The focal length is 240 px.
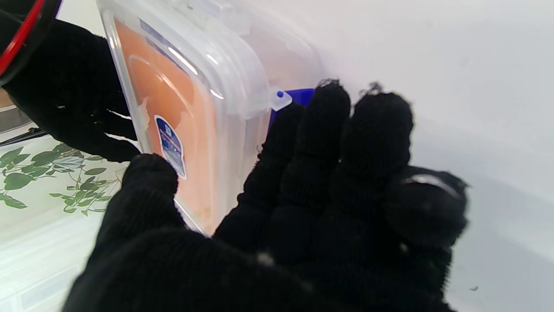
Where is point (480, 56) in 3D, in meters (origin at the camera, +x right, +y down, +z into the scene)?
(0.085, -0.040, 0.097)

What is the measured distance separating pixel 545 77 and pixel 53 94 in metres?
0.291

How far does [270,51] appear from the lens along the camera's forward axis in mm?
169

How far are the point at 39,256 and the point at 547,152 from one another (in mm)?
845

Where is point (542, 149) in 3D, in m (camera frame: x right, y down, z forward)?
(0.111, -0.001, 0.096)

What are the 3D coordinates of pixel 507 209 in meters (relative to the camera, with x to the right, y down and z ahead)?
(0.112, 0.028, 0.113)

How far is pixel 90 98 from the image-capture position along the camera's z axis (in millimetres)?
202

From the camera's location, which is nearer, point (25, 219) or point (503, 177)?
point (503, 177)

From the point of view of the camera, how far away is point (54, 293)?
0.488 m

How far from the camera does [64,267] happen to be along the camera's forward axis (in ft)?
1.747

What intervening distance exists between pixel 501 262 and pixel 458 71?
0.105m

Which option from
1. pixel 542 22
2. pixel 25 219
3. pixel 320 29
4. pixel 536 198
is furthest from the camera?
pixel 25 219

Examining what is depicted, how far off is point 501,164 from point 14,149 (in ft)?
3.772

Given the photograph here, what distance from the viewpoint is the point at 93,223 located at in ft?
2.065

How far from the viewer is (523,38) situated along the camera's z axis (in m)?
0.087

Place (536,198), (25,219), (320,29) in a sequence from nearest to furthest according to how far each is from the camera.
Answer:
1. (536,198)
2. (320,29)
3. (25,219)

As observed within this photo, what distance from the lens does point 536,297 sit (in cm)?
12.0

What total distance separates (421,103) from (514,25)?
0.043 metres

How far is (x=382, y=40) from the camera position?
0.391 feet

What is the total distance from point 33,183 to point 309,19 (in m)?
0.932

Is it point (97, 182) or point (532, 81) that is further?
point (97, 182)

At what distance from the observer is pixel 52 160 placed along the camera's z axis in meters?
0.743
